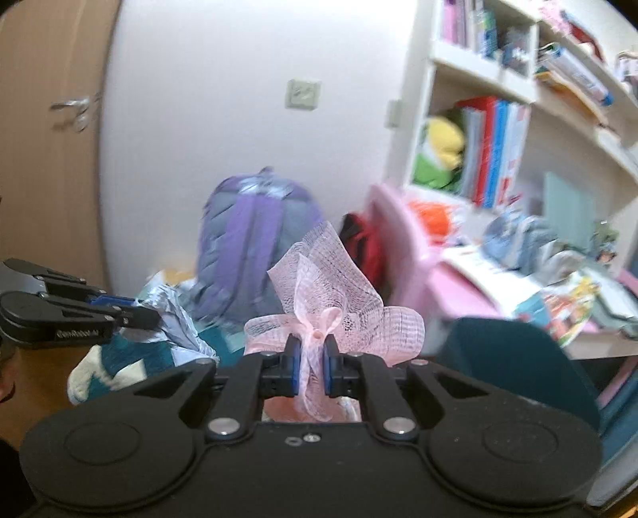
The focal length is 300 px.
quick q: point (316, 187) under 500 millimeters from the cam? no
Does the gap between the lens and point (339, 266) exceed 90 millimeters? yes
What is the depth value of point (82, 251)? That's 845 millimeters.
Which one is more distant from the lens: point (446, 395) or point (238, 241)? That's point (238, 241).
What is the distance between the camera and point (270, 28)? Maybe 628 millimeters.
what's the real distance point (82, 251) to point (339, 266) The distance is about 1105 millimeters.
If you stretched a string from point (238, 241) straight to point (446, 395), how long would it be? Roughly 723 millimeters.
